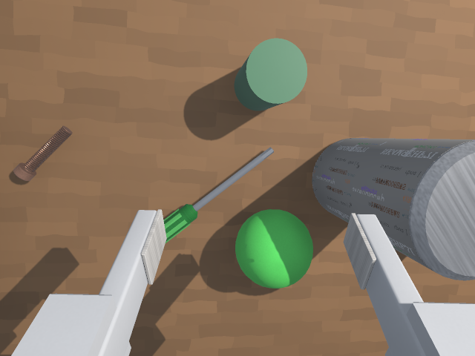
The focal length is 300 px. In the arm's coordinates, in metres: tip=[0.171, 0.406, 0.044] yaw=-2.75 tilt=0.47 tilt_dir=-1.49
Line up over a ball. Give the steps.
Ball: at (274, 248)
Spot straight below the gripper: (229, 187)
Error right in the picture ≈ 0.024 m
Error up in the picture ≈ -0.031 m
Picture right, in the arm's axes = (cos(yaw), sin(yaw)) = (cos(-2.75), sin(-2.75)) = (-0.924, -0.382)
Picture up, in the arm's axes = (-sin(yaw), cos(yaw)) = (0.382, -0.924)
Move = error right × picture right + error up × picture up = 0.024 × (-0.924, -0.382) + (-0.031) × (0.382, -0.924) = (-0.034, 0.019) m
Goal = tip + move = (0.171, 0.406) + (-0.034, 0.019) = (0.137, 0.425) m
Length of the move = √((-0.034)² + 0.019²) = 0.039 m
Lined up before the move (within 0.02 m)? 0.039 ≥ 0.02, so no
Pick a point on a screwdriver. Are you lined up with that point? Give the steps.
Screwdriver: at (191, 211)
Spot straight below the gripper: (229, 187)
Error right in the picture ≈ -0.030 m
Error up in the picture ≈ -0.016 m
Picture right, in the arm's axes = (cos(yaw), sin(yaw)) = (cos(-2.75), sin(-2.75)) = (-0.924, -0.382)
Picture up, in the arm's axes = (-sin(yaw), cos(yaw)) = (0.382, -0.924)
Move = error right × picture right + error up × picture up = -0.030 × (-0.924, -0.382) + (-0.016) × (0.382, -0.924) = (0.022, 0.026) m
Goal = tip + move = (0.171, 0.406) + (0.022, 0.026) = (0.193, 0.432) m
Length of the move = √(0.022² + 0.026²) = 0.034 m
Lined up (within 0.02 m)? 0.034 ≥ 0.02, so no
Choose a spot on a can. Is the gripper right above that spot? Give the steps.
Can: at (407, 195)
Spot straight below the gripper: (229, 187)
Error right in the picture ≈ 0.068 m
Error up in the picture ≈ 0.015 m (measured parallel to the ground, though from here the point appears below the landing spot)
Picture right, in the arm's axes = (cos(yaw), sin(yaw)) = (cos(-2.75), sin(-2.75)) = (-0.924, -0.382)
Picture up, in the arm's axes = (-sin(yaw), cos(yaw)) = (0.382, -0.924)
Move = error right × picture right + error up × picture up = 0.068 × (-0.924, -0.382) + 0.015 × (0.382, -0.924) = (-0.057, -0.040) m
Goal = tip + move = (0.171, 0.406) + (-0.057, -0.040) = (0.114, 0.366) m
Length of the move = √((-0.057)² + (-0.040)²) = 0.070 m
Lined up (within 0.02 m)? 0.070 ≥ 0.02, so no
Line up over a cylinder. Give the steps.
Cylinder: at (271, 75)
Spot straight below the gripper: (229, 187)
Error right in the picture ≈ 0.018 m
Error up in the picture ≈ 0.077 m
Picture right, in the arm's axes = (cos(yaw), sin(yaw)) = (cos(-2.75), sin(-2.75)) = (-0.924, -0.382)
Picture up, in the arm's axes = (-sin(yaw), cos(yaw)) = (0.382, -0.924)
Move = error right × picture right + error up × picture up = 0.018 × (-0.924, -0.382) + 0.077 × (0.382, -0.924) = (0.013, -0.078) m
Goal = tip + move = (0.171, 0.406) + (0.013, -0.078) = (0.184, 0.328) m
Length of the move = √(0.013² + (-0.078)²) = 0.079 m
Lined up before the move (within 0.02 m)? 0.079 ≥ 0.02, so no
